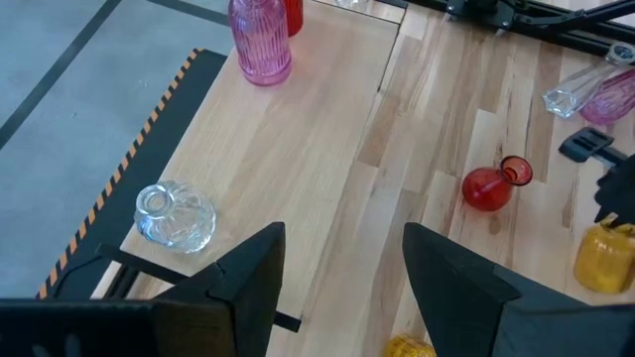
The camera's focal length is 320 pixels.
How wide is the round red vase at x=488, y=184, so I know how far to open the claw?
57mm.
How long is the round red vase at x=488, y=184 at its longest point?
101mm.
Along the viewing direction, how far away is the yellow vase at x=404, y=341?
426mm.
